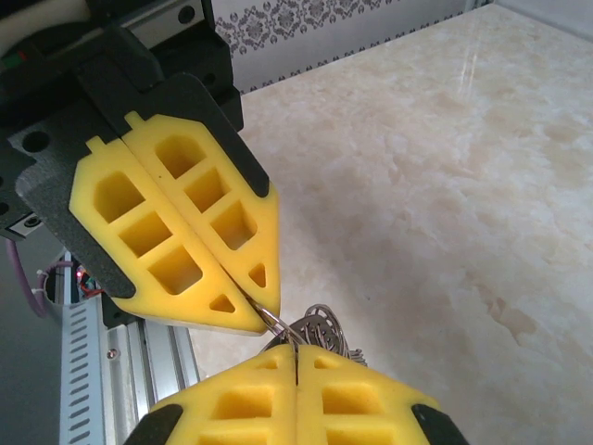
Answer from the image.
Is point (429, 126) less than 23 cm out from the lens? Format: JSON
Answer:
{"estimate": false}
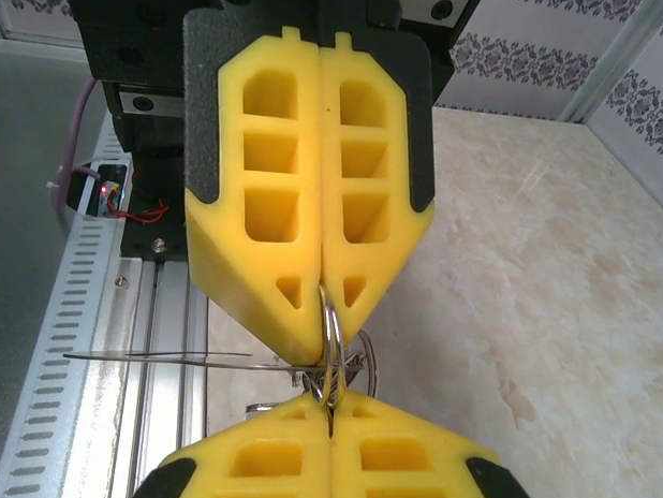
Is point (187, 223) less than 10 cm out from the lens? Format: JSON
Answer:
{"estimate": true}
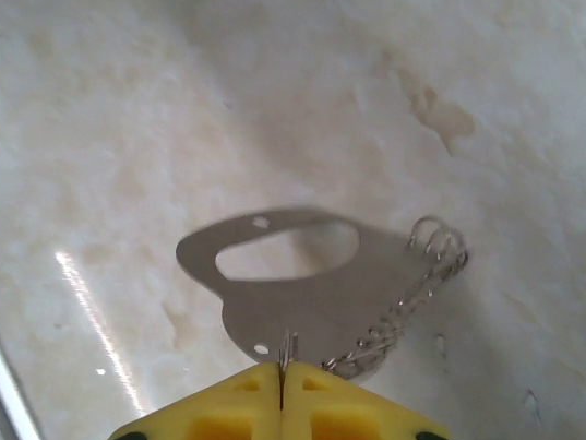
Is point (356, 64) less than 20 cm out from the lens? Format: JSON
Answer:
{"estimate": false}
